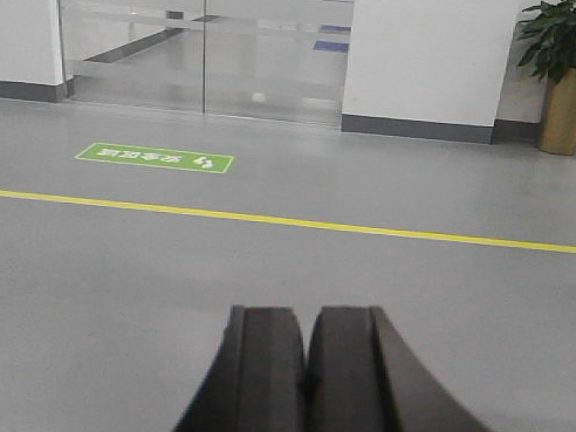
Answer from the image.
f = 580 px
**Question:** Do you think the surface at <418, 173> or the surface at <170, 226> is closer to the camera?
**Answer:** The surface at <170, 226>

**Question:** Tell me which of the surface at <361, 64> and the surface at <557, 331> sits nearer to the lens.
**Answer:** The surface at <557, 331>

**Question:** Estimate how far the surface at <361, 64> lies from the surface at <557, 331> in the physical scene. [cm]
**Answer:** 218 cm

**Question:** How far would I have to move to get from the surface at <170, 226> to the surface at <0, 25> in a straight line (cm)?
**Answer:** 226 cm

**Question:** How far does the surface at <552, 77> sit from the surface at <418, 173> (cm)?
**Answer:** 110 cm

**Question:** How much distance separates the camera from the surface at <552, 77> (cm)?
**Answer:** 329 cm

**Question:** What depth does the camera see the surface at <367, 2> at (cm)?
**Answer:** 333 cm

**Question:** How far from the camera would you say the surface at <0, 25> is (cm)?
**Answer:** 358 cm

